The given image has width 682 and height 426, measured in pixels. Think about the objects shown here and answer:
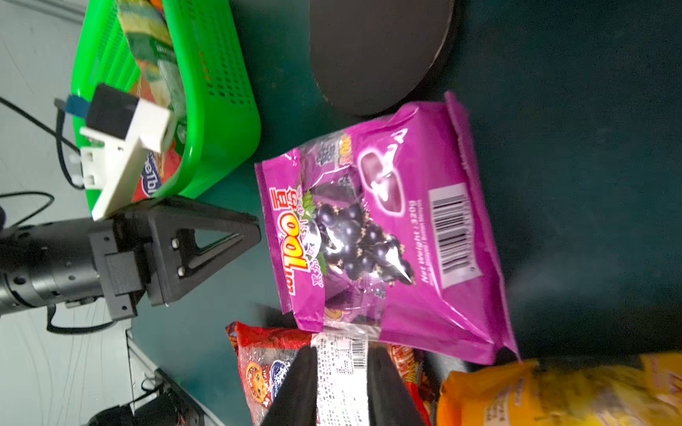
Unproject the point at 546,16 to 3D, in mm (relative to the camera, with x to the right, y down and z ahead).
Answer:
(120, -107, 160)

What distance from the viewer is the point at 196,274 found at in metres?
0.200

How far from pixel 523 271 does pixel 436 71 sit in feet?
0.453

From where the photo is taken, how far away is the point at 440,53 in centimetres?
17.9

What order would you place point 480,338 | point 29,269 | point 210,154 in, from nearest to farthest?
point 480,338, point 29,269, point 210,154

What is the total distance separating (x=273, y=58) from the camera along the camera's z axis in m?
0.290

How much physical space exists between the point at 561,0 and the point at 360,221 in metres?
0.163

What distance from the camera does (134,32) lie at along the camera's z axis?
0.234 meters

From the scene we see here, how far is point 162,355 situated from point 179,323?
129 mm

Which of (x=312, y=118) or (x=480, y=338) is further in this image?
(x=312, y=118)

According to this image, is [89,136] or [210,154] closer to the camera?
[89,136]

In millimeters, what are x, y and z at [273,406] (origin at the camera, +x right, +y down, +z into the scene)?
(-19, 49, 71)

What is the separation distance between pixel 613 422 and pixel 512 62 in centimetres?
17.9

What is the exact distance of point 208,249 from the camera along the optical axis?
20.9 cm

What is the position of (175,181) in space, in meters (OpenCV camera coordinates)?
(-0.143, -0.026, 0.223)

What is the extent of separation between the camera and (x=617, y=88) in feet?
0.481

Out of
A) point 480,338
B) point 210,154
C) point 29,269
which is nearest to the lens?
point 480,338

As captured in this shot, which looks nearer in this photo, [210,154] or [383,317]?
[383,317]

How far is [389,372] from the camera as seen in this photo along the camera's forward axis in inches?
3.25

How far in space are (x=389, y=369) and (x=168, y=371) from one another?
63.0cm

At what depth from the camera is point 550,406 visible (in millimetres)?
133

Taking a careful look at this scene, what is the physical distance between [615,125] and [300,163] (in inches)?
7.24

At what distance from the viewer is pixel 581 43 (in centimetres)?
15.3
